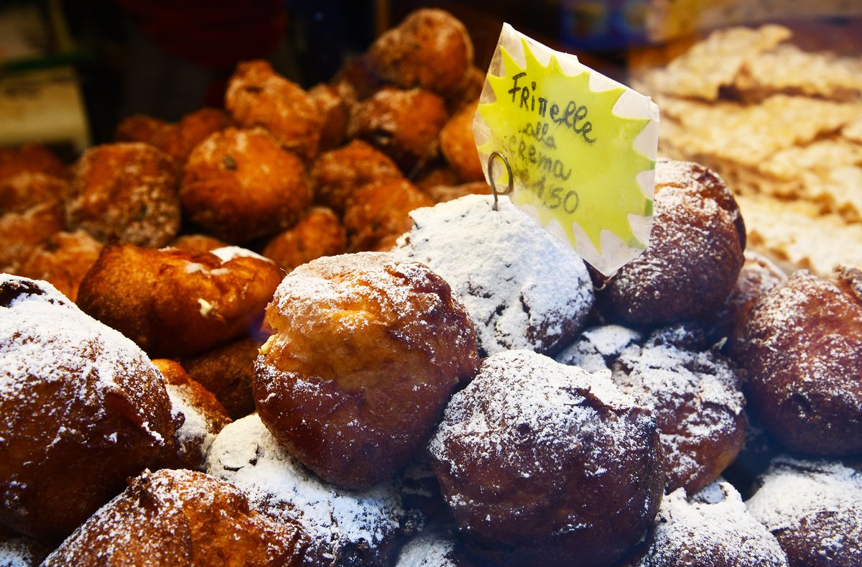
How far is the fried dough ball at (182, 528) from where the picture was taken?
About 25.4 centimeters from the camera.
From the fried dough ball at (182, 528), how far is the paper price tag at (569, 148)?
16.4 centimeters or so.
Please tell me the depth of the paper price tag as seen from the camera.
It's 30.6 centimeters away.
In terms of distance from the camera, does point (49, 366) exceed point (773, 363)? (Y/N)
N.
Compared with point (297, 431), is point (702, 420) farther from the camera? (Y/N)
Y.
